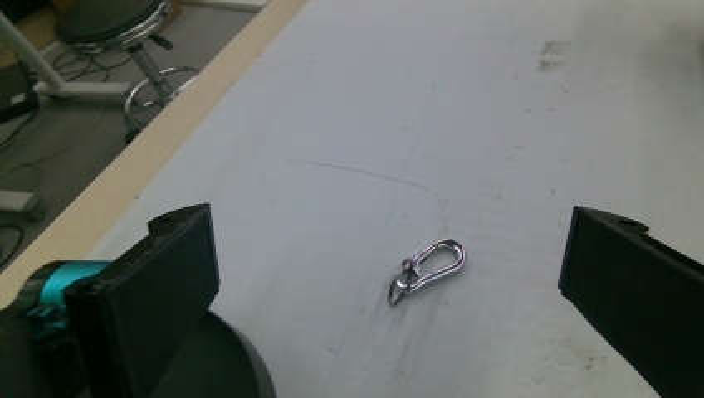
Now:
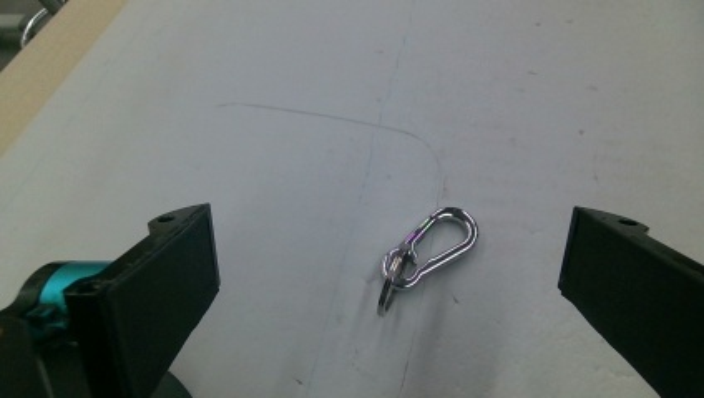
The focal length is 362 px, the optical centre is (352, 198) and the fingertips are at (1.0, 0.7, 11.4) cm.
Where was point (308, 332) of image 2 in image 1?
[339, 318]
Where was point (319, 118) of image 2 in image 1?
[358, 173]
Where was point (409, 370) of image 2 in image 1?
[408, 348]
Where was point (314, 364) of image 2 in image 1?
[342, 339]
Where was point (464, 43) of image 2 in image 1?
[469, 124]
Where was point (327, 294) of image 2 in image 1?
[355, 293]
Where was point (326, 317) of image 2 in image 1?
[353, 309]
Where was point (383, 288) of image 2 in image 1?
[394, 291]
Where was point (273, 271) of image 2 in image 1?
[318, 276]
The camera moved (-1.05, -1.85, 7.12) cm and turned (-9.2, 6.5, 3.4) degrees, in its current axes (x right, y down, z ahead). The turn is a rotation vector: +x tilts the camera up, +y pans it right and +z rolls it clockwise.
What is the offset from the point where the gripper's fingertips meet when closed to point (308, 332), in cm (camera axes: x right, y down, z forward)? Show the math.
Same point in image 1: (339, 318)
Lens distortion: small
With the camera's turn undone = (339, 318) rotated by (9.2, -6.5, -3.4) degrees = (304, 259)
Shift in y = 259 - 332 = -73 px
Pixels from centre = 259 - 198 = 61 px
Depth = (focal length * move down - pixels from centre * move ahead) / shift = (362 * (-1.85) - 61 * 7.12) / (-73) = (-669.7 - 434.32) / (-73) = -1104.02 / (-73) = 15.1 cm
Right of the camera = (x - centre x) * depth / focal length = (308 - 352) * 15.1 / 362 = -1.8 cm
Down from the camera = (y - centre y) * depth / focal length = (332 - 198) * 15.1 / 362 = 5.6 cm
Offset = (right, down, depth) - fingertips = (-1.8, 5.6, 15.1) - (1.0, 0.7, 11.4) = (-2.8, 4.9, 3.7) cm
Is that point where the fingertips would close? no
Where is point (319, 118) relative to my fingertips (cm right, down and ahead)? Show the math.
Same point in image 1: (358, 173)
Lens distortion: small
With the camera's turn undone = (358, 173) rotated by (9.2, -6.5, -3.4) degrees = (313, 114)
Shift in x = 313 - 319 = -6 px, too small to triangulate
Estimated depth ~ 19.9 cm
Right of the camera = (x - centre x) * depth / focal length = (319 - 352) * 19.9 / 362 = -1.8 cm
Down from the camera = (y - centre y) * depth / focal length = (118 - 198) * 19.9 / 362 = -4.4 cm
Offset = (right, down, depth) - fingertips = (-1.8, -4.4, 19.9) - (1.0, 0.7, 11.4) = (-2.8, -5.1, 8.5) cm
Is that point where the fingertips would close? no
